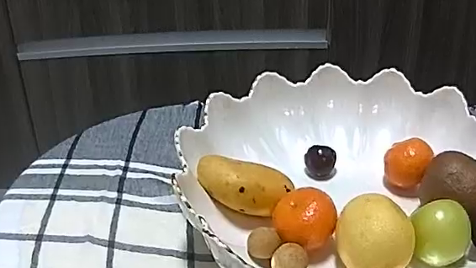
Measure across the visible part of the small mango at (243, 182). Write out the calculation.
True span ≈ 3.8 cm
Opposite edges: (235, 212), (249, 162)
Apparent span = sqrt((249 - 235)^2 + (212 - 162)^2) = 52 px
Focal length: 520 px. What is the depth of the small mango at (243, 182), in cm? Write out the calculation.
Depth = focal length * true span / apparent span = 520 * 3.8 / 52 = 38.0 cm
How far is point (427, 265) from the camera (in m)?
0.332
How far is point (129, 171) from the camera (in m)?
0.481
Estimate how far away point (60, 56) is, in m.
0.959
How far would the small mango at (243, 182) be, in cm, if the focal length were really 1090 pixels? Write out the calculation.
Depth = focal length * true span / apparent span = 1090 * 3.8 / 52 = 79.7 cm
